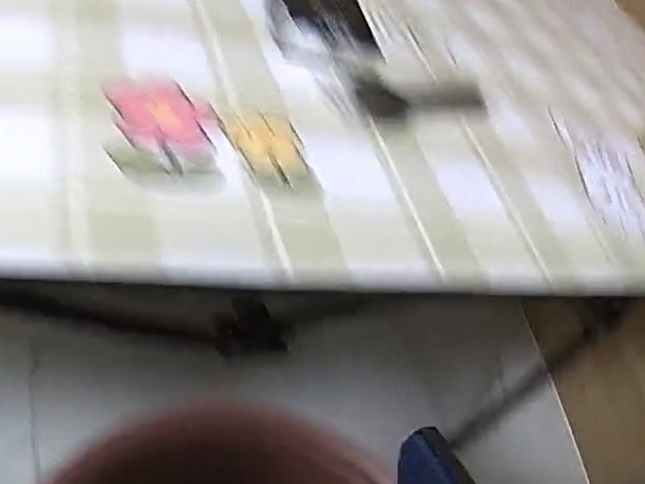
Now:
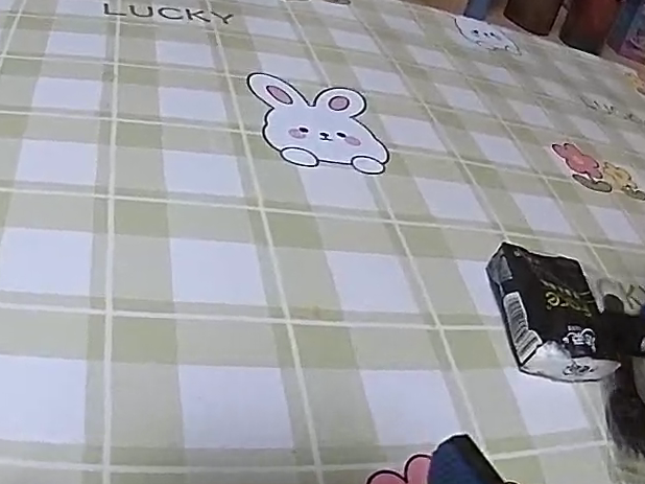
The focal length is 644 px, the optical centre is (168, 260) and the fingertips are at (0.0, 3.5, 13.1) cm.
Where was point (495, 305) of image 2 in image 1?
[265, 13]
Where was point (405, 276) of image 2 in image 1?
out of view
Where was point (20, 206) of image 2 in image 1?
out of view
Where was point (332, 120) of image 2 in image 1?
out of view
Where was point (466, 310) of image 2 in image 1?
[233, 12]
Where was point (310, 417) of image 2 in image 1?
[73, 57]
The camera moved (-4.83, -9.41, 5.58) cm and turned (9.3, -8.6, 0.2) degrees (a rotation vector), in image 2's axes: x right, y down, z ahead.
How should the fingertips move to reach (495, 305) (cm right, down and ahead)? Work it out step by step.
Same point in image 1: (265, 13)
Lens distortion: too large to triangulate
Depth ≈ 25.7 cm
Right of the camera ≈ 14.4 cm
Down from the camera ≈ 2.0 cm
Offset = (right, down, depth) - fingertips = (14.4, 2.0, 25.7) - (0.0, 3.5, 13.1) = (14.4, -1.5, 12.6) cm
Would the fingertips close on that exact spot? no
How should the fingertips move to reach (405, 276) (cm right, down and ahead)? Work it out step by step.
Same point in image 1: out of view, so can't triangulate
Depth ≈ 26.2 cm
Right of the camera ≈ 10.1 cm
Down from the camera ≈ 0.7 cm
Offset = (right, down, depth) - fingertips = (10.1, 0.7, 26.2) - (0.0, 3.5, 13.1) = (10.1, -2.8, 13.1) cm
Would the fingertips close on that exact spot? no
